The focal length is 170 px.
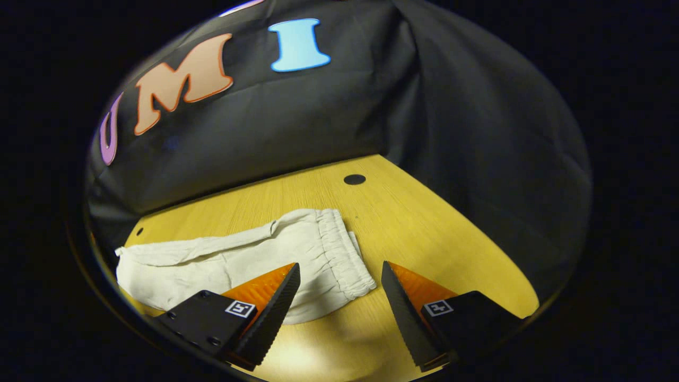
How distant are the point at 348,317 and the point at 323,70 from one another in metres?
0.635

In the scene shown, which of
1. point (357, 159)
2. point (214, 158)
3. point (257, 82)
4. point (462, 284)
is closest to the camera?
point (462, 284)

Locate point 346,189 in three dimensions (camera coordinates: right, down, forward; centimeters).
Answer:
(1.6, -1.9, 44.9)

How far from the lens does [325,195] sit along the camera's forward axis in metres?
0.434

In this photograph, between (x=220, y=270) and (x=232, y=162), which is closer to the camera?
(x=220, y=270)

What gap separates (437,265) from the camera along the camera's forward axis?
213mm

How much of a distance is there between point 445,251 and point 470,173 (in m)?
0.420

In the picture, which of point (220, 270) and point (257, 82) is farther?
point (257, 82)

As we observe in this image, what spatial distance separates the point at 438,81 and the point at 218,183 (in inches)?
38.09

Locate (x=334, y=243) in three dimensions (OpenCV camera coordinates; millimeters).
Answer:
(-9, 82, 243)

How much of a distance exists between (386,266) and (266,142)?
1.663 ft

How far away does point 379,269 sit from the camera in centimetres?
22.6

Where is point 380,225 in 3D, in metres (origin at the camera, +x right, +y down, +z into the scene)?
(0.077, 0.066, 0.320)

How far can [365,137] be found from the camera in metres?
0.572

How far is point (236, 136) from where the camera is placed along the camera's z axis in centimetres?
42.6

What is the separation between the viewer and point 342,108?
1.562 ft

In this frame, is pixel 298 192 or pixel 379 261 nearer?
pixel 379 261

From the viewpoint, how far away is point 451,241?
9.96 inches

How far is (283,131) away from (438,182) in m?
0.623

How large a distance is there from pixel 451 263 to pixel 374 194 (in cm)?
25.7

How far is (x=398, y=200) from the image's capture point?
38.6 centimetres

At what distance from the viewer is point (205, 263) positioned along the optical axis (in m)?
0.208

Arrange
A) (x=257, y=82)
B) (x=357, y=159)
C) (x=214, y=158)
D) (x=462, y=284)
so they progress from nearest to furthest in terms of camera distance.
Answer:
(x=462, y=284), (x=257, y=82), (x=214, y=158), (x=357, y=159)
